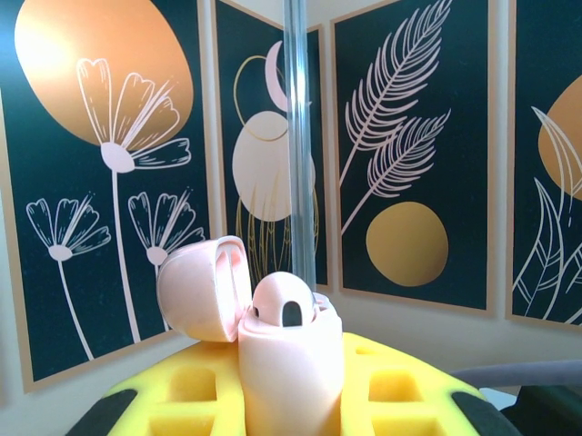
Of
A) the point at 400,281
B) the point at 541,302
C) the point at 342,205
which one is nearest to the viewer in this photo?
the point at 541,302

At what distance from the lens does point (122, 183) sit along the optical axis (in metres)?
0.557

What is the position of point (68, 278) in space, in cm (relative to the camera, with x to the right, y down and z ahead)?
(-30.9, 8.2, 50.0)

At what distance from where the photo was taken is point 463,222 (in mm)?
683

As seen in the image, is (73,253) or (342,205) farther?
(342,205)

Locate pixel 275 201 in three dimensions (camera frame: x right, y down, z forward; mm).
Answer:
(-31, -44, 845)

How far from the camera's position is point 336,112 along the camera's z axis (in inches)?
32.44

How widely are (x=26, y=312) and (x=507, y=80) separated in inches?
32.18

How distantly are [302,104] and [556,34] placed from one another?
1.605ft

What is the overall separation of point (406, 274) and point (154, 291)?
1.649ft

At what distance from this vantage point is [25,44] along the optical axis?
45.3 centimetres

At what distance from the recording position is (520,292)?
63.3 cm

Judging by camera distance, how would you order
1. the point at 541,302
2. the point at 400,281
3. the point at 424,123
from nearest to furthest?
the point at 541,302 < the point at 424,123 < the point at 400,281

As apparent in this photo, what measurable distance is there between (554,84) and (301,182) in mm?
516

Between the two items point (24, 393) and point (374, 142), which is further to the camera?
point (374, 142)

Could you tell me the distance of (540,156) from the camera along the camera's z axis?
598 mm

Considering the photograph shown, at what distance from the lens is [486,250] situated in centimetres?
66.3

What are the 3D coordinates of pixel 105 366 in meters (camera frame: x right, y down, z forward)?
(-0.279, 0.223, 0.542)

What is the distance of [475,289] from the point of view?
2.231ft

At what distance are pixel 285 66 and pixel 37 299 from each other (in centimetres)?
69.0

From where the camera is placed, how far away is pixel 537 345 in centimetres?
62.2

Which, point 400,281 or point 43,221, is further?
point 400,281

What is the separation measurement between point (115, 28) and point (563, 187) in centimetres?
75.3
